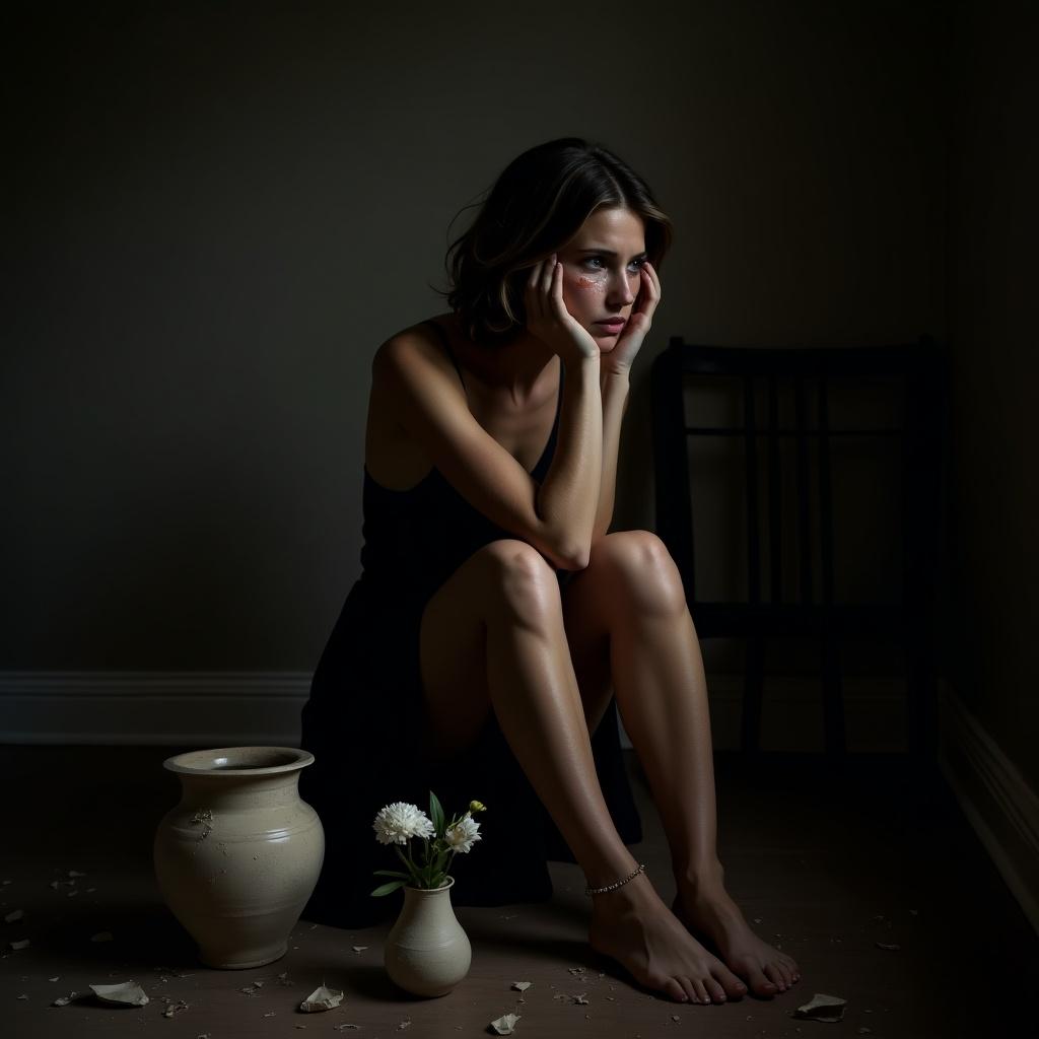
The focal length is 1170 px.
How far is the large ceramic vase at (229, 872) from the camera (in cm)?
145.6
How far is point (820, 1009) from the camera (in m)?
1.358
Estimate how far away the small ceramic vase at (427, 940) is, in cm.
140.7
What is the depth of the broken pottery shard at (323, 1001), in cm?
138.4
